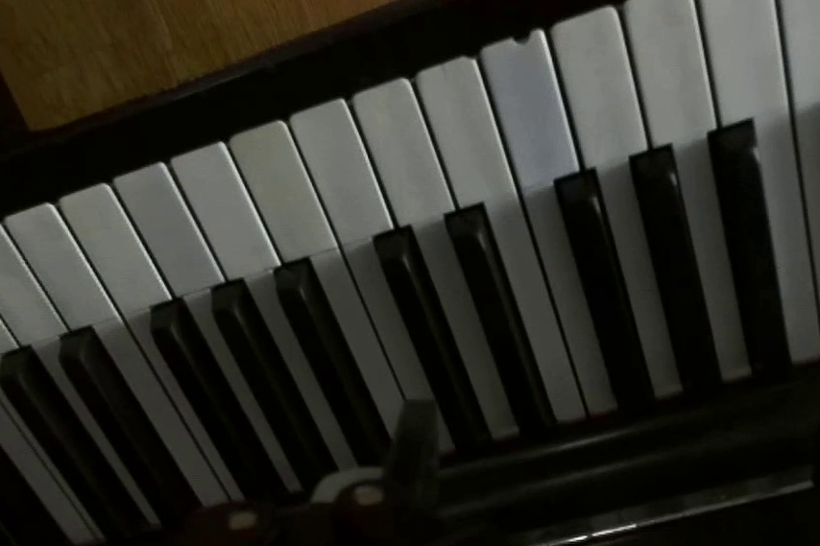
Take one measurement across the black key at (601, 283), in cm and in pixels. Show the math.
Physical size ≈ 9.6 cm
Opposite edges: (573, 173), (635, 410)
Size in pixels = sqrt((635 - 573)^2 + (410 - 173)^2) = 245 px
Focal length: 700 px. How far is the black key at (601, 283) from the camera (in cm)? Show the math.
Distance = focal length * physical size / size in pixels = 700 * 9.6 / 245 = 27.4 cm
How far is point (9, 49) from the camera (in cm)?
104.6
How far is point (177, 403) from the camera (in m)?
0.29
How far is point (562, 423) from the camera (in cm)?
28.2
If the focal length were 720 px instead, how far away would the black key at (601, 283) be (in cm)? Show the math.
Distance = focal length * physical size / size in pixels = 720 * 9.6 / 245 = 28.2 cm
